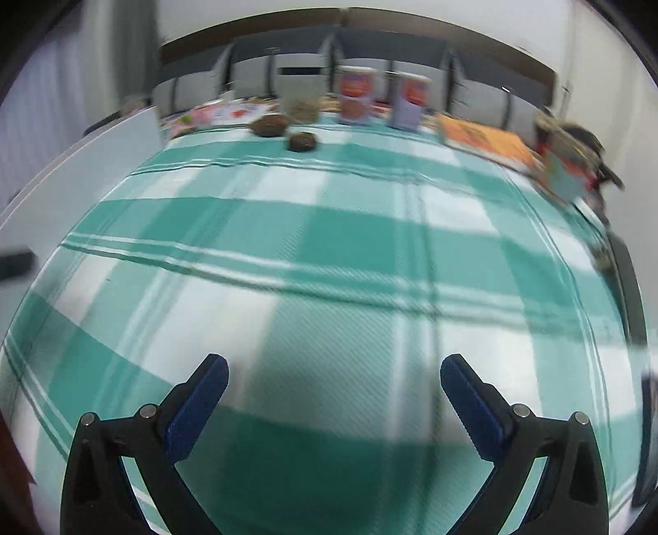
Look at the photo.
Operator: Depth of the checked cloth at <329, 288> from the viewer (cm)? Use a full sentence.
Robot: The checked cloth at <329, 288> is at a depth of 16.2 centimeters.
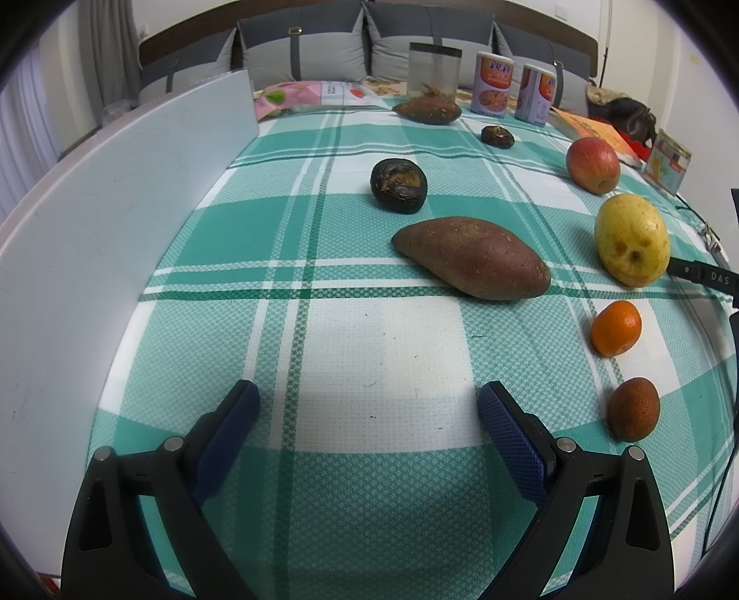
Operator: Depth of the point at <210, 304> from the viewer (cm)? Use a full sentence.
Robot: The point at <210, 304> is at a depth of 14.4 centimeters.
